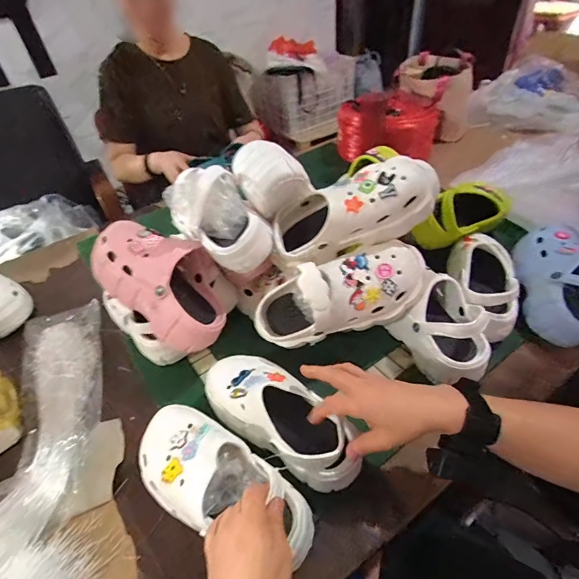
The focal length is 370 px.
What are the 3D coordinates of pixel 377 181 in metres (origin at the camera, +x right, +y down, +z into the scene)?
(0.125, -0.155, 0.534)

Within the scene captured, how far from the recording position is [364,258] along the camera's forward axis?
55.9cm

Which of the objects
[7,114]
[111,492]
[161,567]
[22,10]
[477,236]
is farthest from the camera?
[22,10]

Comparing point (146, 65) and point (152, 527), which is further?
point (146, 65)

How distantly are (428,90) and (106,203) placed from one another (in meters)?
1.057

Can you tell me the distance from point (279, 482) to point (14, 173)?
1479mm

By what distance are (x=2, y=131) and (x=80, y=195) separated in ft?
0.966

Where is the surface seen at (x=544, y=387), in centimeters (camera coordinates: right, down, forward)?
(41.1, 15.8, 60.2)

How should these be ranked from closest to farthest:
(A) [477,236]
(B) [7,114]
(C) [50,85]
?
(A) [477,236] → (B) [7,114] → (C) [50,85]

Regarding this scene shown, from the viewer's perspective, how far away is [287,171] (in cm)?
53.7

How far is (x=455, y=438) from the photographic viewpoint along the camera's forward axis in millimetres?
406

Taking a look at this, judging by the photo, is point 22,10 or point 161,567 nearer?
point 161,567

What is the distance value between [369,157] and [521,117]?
0.828 metres

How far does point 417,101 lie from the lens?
3.578 ft

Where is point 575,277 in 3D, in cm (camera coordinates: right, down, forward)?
(45.5, -1.8, 59.5)

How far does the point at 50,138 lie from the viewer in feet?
4.245

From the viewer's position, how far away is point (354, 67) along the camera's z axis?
244.7 cm

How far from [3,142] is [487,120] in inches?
63.93

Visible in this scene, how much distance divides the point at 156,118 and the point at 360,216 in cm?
88.5

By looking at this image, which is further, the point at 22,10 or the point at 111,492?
the point at 22,10

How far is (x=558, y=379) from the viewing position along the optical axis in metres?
0.601

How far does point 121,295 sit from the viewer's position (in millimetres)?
572

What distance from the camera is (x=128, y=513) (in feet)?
1.641
